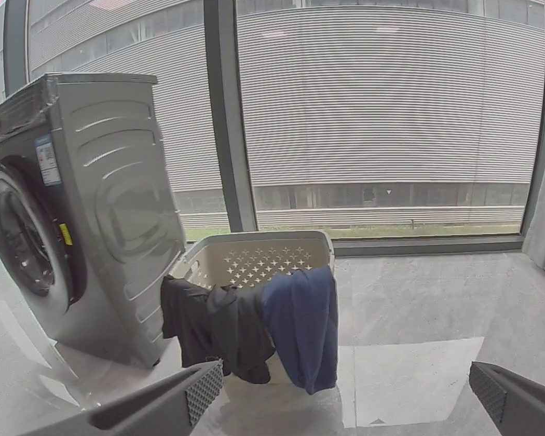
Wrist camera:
**Estimate the distance between the camera and point column 309, row 187. I need it in centimetres.**
125 cm

**I wonder if point column 209, row 223 is further away from the camera than point column 474, row 284. Write 1 for yes and 0 for no.**
1

**depth of point column 112, row 349
I need it in centimetres.**
76 cm

**how far away is point column 163, row 108 from the camera in this shot
I need it in centimetres.**
124 cm

**What depth does the camera see point column 324, row 229 at, in centimetres?**
131 cm

**In this picture, how far from the camera is point column 271, row 432, in centimetres?**
54 cm

**Tell me the distance between point column 309, row 187 and point column 209, row 223. I need it in centimetres.**
55 cm

